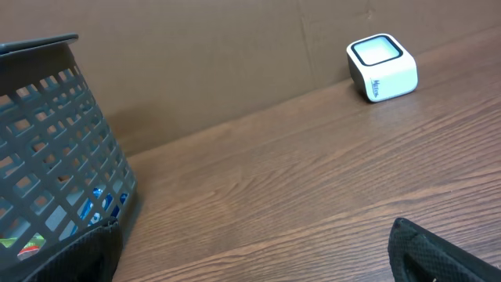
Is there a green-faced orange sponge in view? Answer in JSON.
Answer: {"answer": false}
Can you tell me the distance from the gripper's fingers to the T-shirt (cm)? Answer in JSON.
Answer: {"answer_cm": null}
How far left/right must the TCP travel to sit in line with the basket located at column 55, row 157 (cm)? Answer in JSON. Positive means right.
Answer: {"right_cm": -21.5}
